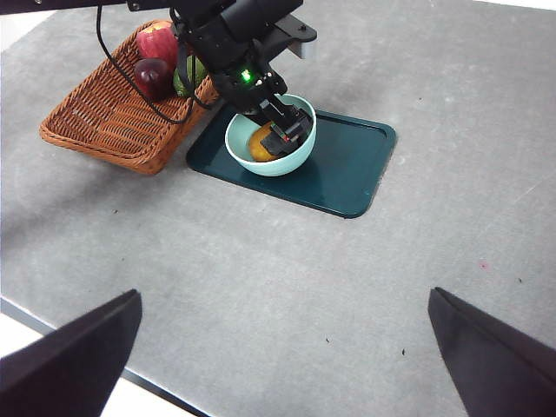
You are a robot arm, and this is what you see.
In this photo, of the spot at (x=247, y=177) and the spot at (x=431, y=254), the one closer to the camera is the spot at (x=431, y=254).
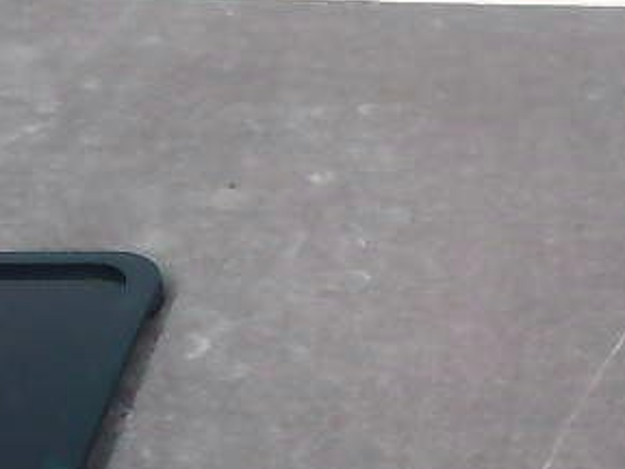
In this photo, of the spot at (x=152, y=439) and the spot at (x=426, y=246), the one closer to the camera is the spot at (x=152, y=439).
